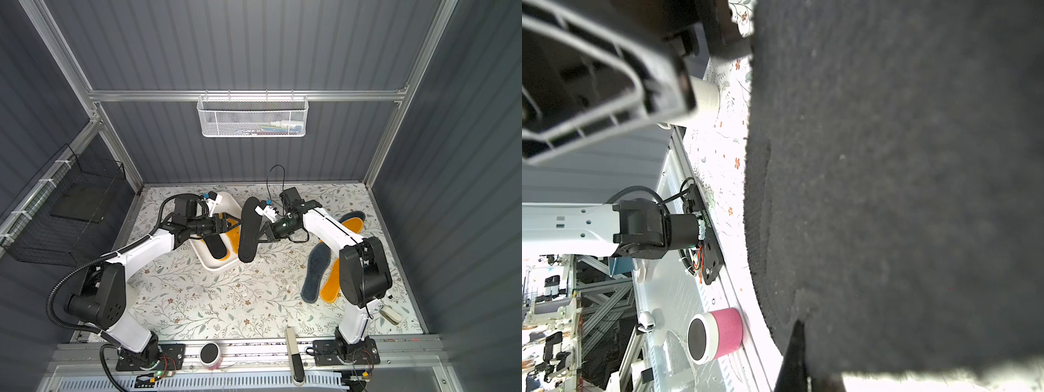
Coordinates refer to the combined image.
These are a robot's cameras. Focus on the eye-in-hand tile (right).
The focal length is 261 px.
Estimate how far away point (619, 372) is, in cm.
83.1
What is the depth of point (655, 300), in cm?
71.6
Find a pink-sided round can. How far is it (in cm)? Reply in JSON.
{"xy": [715, 334], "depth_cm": 37.3}
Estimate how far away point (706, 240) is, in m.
0.492
